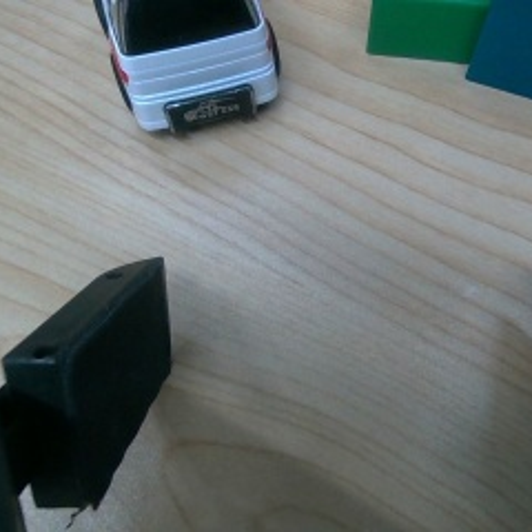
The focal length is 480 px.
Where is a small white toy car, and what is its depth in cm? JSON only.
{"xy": [193, 47], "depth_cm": 11.2}
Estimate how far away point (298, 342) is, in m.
0.103
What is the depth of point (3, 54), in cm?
14.7
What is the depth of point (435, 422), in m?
0.095
